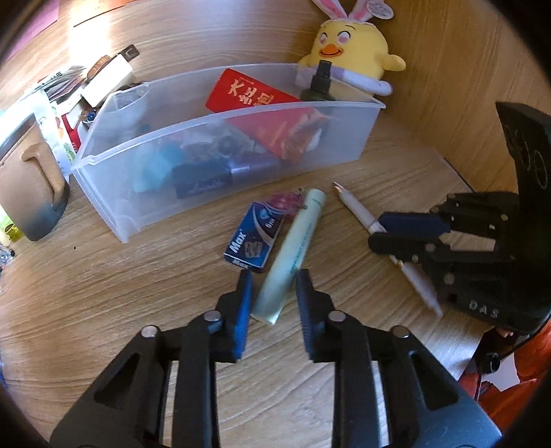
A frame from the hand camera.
**Question:** Suppose a depth sensor's output is colored so far things are bright and near things are dark. Which of the red packet seen at (288, 132) or the yellow chick plush seen at (341, 46) shows up brighter?
**Answer:** the yellow chick plush

**Question:** Reading the image from its top edge downward, does the red packet seen at (288, 132) come before the pale green tube seen at (270, 301)?
**Answer:** yes

